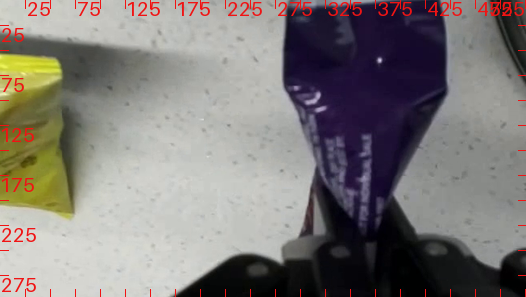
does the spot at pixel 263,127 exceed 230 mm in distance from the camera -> Yes.
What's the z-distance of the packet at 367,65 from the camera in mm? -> About 145 mm.
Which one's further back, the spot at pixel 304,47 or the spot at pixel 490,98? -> The spot at pixel 490,98.
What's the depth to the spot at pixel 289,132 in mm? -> About 298 mm.
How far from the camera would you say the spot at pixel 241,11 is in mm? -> About 267 mm.
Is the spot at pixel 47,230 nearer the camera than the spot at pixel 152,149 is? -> No.
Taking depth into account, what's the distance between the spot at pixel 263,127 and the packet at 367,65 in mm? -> About 157 mm.
